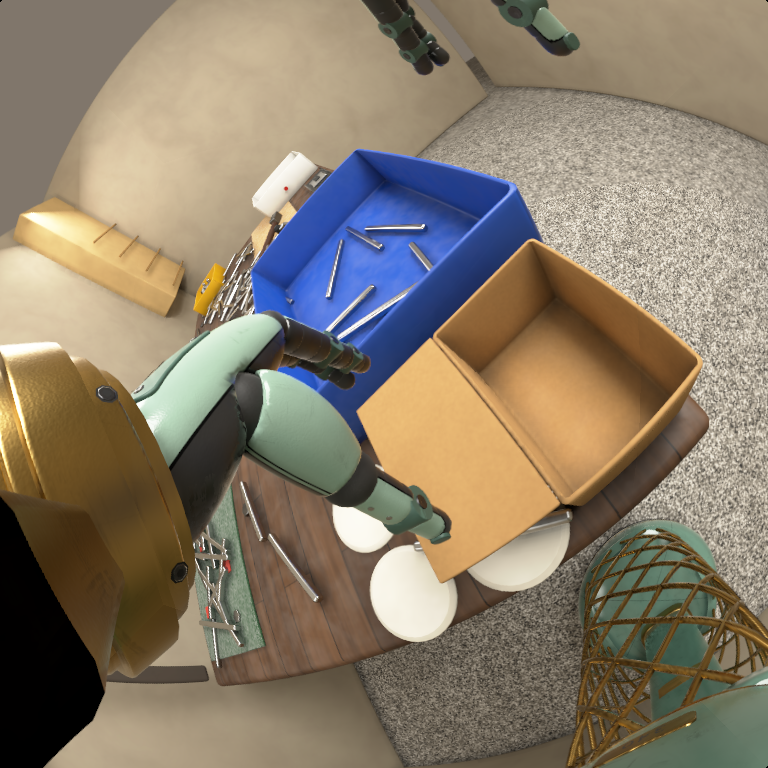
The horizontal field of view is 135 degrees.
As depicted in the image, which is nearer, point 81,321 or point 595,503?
point 595,503

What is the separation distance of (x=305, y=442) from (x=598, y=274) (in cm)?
135.2

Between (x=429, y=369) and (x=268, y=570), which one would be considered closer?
(x=429, y=369)

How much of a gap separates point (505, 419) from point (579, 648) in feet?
3.263

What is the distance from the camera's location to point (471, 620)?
2.941 ft

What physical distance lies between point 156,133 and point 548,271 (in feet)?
8.454

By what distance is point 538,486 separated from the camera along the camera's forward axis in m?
0.219

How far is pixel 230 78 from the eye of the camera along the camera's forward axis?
1.331 m

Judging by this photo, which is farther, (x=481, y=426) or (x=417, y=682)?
(x=417, y=682)

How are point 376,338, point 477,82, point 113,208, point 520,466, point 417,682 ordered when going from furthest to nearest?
point 477,82 > point 113,208 > point 417,682 > point 376,338 > point 520,466

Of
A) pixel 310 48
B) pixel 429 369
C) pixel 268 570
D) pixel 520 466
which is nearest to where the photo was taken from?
pixel 520 466

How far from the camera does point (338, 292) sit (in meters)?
0.723

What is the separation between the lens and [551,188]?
1.295 metres

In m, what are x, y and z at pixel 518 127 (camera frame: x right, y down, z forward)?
(0.915, -1.745, 1.607)

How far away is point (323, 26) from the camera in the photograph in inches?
49.38

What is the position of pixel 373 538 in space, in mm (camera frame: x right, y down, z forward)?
(-15, 222, 434)

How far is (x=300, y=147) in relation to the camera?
1897 mm

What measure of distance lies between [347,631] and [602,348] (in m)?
0.533

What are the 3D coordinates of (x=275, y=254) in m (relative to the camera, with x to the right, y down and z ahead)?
(-0.306, -0.366, 0.839)

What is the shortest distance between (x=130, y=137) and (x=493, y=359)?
265.8cm

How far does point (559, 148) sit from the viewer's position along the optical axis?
1331 mm

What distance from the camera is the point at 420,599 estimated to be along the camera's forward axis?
1.154 ft

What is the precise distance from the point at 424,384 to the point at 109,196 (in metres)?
2.695
